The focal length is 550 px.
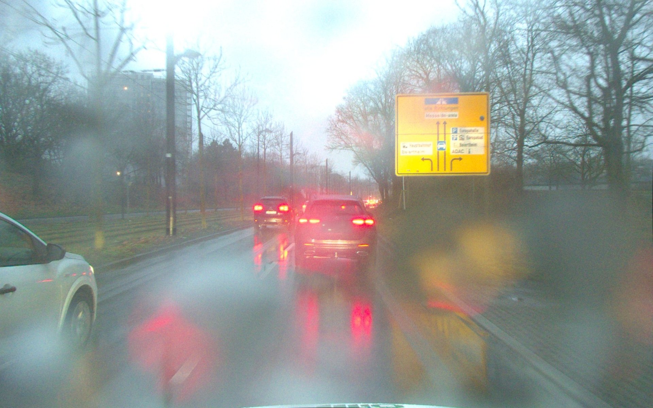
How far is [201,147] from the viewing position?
24.8 meters

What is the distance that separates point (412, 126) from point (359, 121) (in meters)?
2.02

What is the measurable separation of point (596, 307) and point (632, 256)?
5.09m

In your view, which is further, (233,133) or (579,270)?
(233,133)

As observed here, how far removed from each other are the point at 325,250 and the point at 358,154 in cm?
998

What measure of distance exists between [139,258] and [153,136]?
3281cm

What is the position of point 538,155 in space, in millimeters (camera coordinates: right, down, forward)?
(7520, -1557, 19948)

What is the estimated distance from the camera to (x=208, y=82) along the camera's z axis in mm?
24983

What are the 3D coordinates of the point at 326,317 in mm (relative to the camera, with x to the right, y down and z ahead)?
(-109, 2287, 11243)

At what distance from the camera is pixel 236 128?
3428 cm

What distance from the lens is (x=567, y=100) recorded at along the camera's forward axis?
1955 cm

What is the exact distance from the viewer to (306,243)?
11456mm

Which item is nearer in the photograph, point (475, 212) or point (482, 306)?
point (482, 306)

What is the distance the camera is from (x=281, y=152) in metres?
20.8

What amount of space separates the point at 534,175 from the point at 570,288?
11695mm

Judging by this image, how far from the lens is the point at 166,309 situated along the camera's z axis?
760 centimetres

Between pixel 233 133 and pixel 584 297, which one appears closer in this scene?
pixel 584 297

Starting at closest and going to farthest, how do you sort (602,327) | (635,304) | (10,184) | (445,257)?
(602,327) < (635,304) < (445,257) < (10,184)

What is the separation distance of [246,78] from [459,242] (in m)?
13.1

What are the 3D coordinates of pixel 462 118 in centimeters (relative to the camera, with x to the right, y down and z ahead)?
(491, -295, 2060)

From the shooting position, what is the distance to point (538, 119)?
1993cm

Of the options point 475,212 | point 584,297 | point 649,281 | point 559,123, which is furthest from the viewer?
point 475,212

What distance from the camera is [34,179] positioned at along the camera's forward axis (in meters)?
53.7
